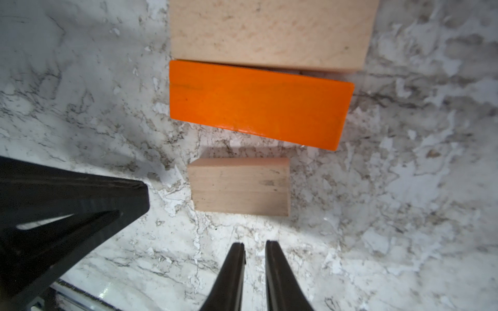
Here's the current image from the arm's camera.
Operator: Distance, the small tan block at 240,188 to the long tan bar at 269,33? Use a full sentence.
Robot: Measured in 3D, the distance from the small tan block at 240,188 to the long tan bar at 269,33 is 71 mm.
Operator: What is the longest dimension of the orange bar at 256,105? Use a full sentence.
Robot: Tip to tip, the orange bar at 256,105 measures about 88 mm.
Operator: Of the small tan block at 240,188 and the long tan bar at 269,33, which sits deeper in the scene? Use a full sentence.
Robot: Checking the small tan block at 240,188 against the long tan bar at 269,33, the farther from the camera turns out to be the small tan block.
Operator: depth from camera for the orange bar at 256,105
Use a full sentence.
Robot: From the viewpoint of this photo, the orange bar at 256,105 is 84 mm away.
